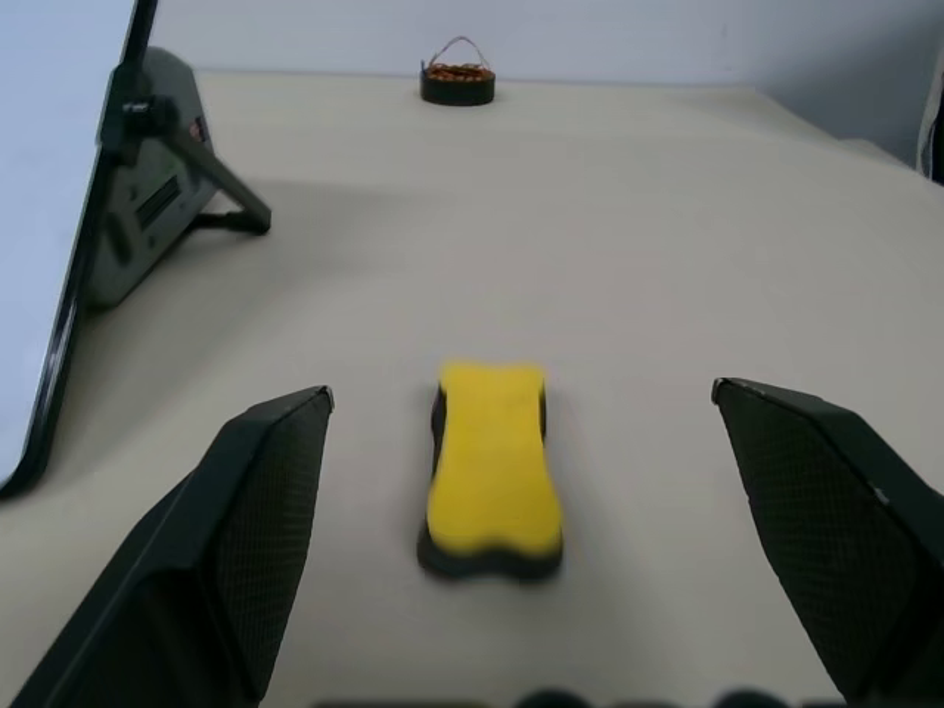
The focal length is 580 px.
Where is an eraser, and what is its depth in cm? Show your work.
Position in the image: (494, 465)
Endpoints: (432, 469), (549, 472)
Apparent size = sqrt((549 - 432)^2 + (472 - 469)^2) = 117 px
True size: about 3.3 cm
Depth = focal length * true size / apparent size = 580 * 3.3 / 117 = 16.4 cm
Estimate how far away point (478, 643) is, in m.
0.135
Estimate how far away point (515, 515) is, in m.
0.153
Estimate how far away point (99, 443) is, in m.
0.181
